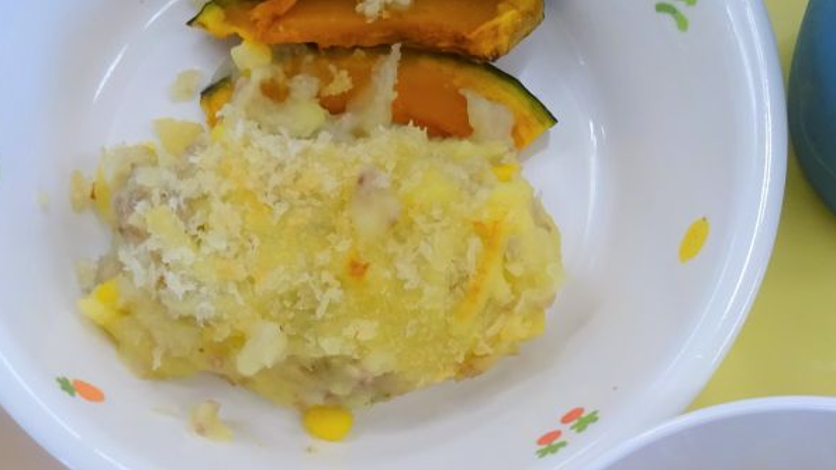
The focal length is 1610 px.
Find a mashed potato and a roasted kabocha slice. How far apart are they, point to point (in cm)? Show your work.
Mashed potato: pixel (318, 246), depth: about 28.4 cm
Roasted kabocha slice: pixel (413, 94), depth: about 30.1 cm
Gap in the image plane: about 3.5 cm
Depth gap = 30.1 - 28.4 = 1.7 cm
Total distance = sqrt(gap in the image plane^2 + depth gap^2) = sqrt(3.5^2 + 1.7^2) = 3.9 cm
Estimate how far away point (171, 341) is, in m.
0.285
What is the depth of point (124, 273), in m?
0.287
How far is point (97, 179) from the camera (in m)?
0.300
